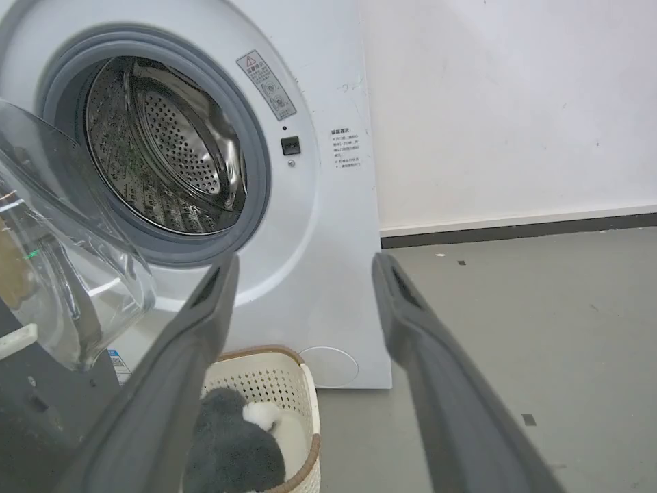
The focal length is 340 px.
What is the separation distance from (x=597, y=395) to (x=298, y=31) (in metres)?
0.731

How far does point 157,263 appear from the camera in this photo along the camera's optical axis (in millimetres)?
535

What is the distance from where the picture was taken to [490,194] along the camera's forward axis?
0.955 meters

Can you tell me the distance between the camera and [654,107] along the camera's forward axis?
828mm

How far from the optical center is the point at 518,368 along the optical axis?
2.166ft

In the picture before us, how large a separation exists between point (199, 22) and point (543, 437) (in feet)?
2.484

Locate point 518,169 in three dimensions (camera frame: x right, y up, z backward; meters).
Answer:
(0.501, 0.204, -0.919)

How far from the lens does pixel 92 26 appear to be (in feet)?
1.195

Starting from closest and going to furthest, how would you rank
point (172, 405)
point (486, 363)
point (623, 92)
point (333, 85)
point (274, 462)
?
point (172, 405) < point (333, 85) < point (274, 462) < point (486, 363) < point (623, 92)

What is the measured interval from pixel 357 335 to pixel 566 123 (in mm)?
765

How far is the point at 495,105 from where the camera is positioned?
0.844 meters

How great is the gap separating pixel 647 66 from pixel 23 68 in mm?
1215

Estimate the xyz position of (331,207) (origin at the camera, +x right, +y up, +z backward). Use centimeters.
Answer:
(0.4, 5.1, -43.9)

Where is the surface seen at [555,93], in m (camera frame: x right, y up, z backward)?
(0.542, 0.366, -0.826)

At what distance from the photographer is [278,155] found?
0.429m

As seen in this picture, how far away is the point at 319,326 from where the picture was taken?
0.552m

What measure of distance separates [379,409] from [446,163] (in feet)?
2.099

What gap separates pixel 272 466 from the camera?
46.5cm

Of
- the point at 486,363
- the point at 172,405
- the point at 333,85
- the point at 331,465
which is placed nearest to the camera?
the point at 172,405

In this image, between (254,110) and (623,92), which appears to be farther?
(623,92)

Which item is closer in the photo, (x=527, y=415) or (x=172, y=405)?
(x=172, y=405)

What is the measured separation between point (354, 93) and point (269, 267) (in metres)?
0.278
